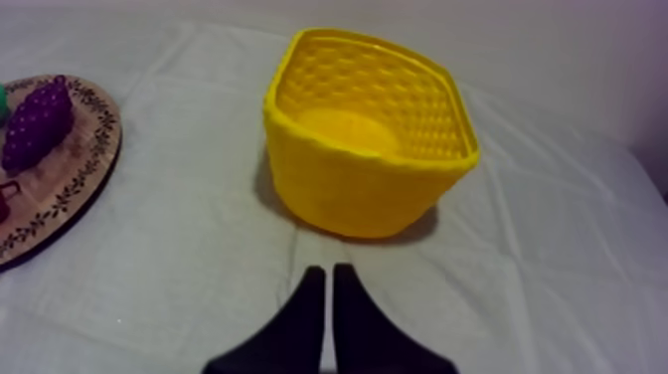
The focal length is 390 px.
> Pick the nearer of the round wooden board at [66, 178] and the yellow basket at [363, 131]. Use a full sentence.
Of the round wooden board at [66, 178] and the yellow basket at [363, 131], the shallower in depth is the round wooden board.
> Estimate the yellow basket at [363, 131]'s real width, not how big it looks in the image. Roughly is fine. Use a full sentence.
The yellow basket at [363, 131] measures 16 cm across.
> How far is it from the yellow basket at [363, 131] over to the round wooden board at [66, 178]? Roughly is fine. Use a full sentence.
Measured in 3D, the distance from the yellow basket at [363, 131] to the round wooden board at [66, 178] is 33 cm.
